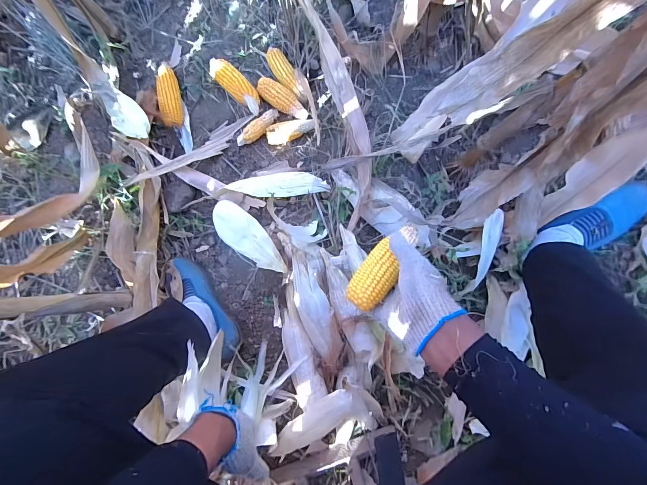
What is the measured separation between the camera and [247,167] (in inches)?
28.45

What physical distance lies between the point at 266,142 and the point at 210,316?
39.4 cm

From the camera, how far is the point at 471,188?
0.577 m

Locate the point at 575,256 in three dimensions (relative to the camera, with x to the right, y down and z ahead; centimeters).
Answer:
(39.5, 2.0, 53.4)

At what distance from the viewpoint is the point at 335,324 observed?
0.594 meters

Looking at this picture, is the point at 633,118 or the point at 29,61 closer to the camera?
the point at 633,118

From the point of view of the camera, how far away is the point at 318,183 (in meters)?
0.674

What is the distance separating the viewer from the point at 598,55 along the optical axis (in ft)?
1.210

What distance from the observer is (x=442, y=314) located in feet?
1.080

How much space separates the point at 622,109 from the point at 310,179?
18.36 inches

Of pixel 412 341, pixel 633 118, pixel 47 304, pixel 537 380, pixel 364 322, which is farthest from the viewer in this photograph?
pixel 633 118

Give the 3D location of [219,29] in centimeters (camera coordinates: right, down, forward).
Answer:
(-26.0, -53.0, 77.8)

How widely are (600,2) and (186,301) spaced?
682mm

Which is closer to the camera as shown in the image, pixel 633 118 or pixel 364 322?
pixel 364 322

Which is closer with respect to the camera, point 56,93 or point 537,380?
point 537,380

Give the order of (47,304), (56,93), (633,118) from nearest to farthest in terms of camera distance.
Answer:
(47,304) < (633,118) < (56,93)

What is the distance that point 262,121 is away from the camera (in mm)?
708

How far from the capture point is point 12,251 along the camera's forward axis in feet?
2.553

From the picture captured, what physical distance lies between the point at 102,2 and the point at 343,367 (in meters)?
1.141

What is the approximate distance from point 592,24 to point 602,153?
0.328 meters

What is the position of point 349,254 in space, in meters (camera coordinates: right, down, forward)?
(0.046, 0.020, 0.601)

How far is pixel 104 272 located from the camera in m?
0.740

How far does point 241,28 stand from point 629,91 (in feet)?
2.363
